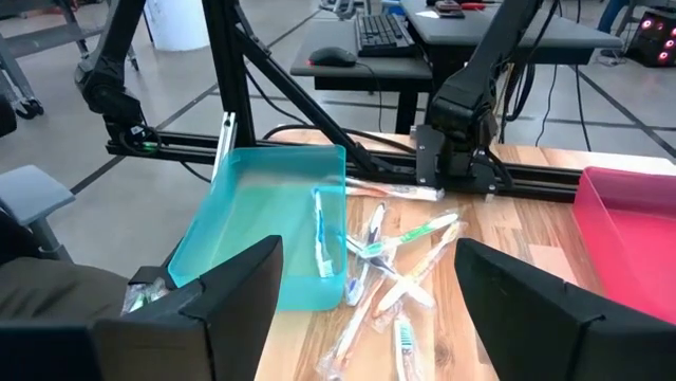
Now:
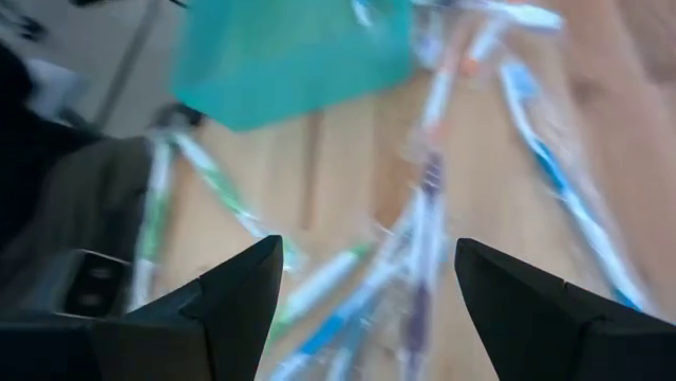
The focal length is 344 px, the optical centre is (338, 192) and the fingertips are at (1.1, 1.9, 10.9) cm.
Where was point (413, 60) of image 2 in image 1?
[343, 296]
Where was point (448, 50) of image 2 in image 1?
[366, 296]
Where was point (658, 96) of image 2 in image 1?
[483, 370]
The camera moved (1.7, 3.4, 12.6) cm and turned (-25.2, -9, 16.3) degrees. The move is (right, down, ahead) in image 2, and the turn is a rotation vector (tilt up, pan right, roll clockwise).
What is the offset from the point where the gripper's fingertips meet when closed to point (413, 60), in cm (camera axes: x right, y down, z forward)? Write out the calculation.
In image 1: (343, 296)
Lens distortion: small
Without the rotation = (343, 296) rotated by (25.2, 9, -16.3) degrees = (404, 130)
Disparity in y = 130 - 60 = 70 px
Pixels from centre = 130 - 192 = -62 px
Depth = (focal length * move down - pixels from centre * move ahead) / disparity = (344 * 3.4 - (-62) * 12.6) / 70 = (1169.6 - (-781.2)) / 70 = 1950.8 / 70 = 27.9 cm
Right of the camera = (x - centre x) * depth / focal length = (413 - 338) * 27.9 / 344 = 6.1 cm
Down from the camera = (y - centre y) * depth / focal length = (60 - 192) * 27.9 / 344 = -10.7 cm
Offset = (right, down, depth) - fingertips = (6.1, -10.7, 27.9) - (1.1, 1.9, 10.9) = (5.0, -12.6, 17.0) cm
Between the fingers? no
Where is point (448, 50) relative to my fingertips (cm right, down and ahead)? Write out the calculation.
In image 1: (366, 296)
Lens distortion: small
Without the rotation = (366, 296) rotated by (25.2, 9, -16.3) degrees = (427, 124)
Disparity in y = 124 - 50 = 74 px
Pixels from centre = 124 - 192 = -68 px
Depth = (focal length * move down - pixels from centre * move ahead) / disparity = (344 * 3.4 - (-68) * 12.6) / 74 = (1169.6 - (-856.8)) / 74 = 2026.4 / 74 = 27.4 cm
Right of the camera: about 8.9 cm
Down from the camera: about -11.4 cm
Offset = (right, down, depth) - fingertips = (8.9, -11.4, 27.4) - (1.1, 1.9, 10.9) = (7.8, -13.3, 16.5) cm
Between the fingers? no
